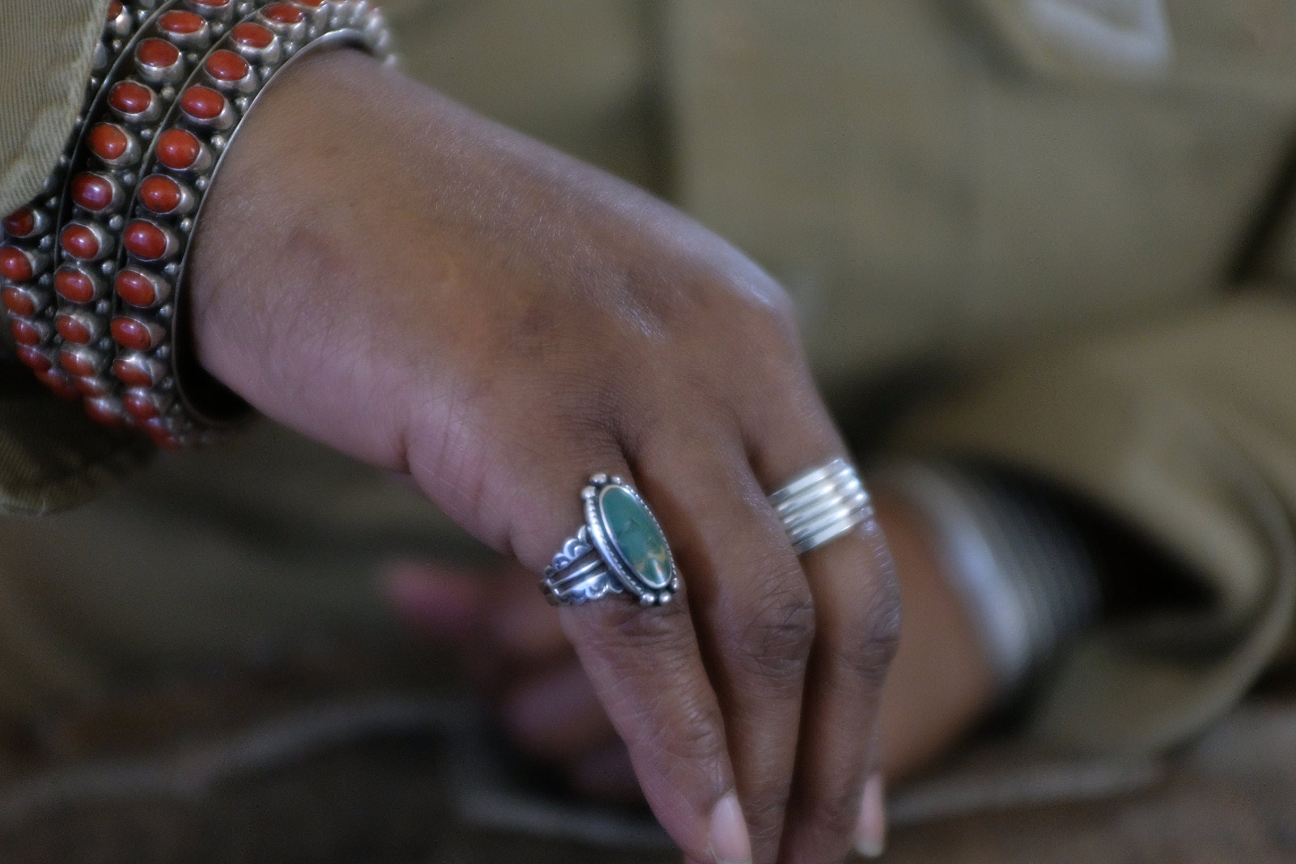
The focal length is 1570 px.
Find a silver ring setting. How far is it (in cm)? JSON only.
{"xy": [612, 551], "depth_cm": 25.3}
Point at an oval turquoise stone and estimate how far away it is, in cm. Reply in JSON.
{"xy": [636, 536], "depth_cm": 25.4}
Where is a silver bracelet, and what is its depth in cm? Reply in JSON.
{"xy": [1005, 562], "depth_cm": 42.9}
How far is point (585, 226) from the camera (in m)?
0.28
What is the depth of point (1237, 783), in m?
0.40
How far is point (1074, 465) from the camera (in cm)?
42.8
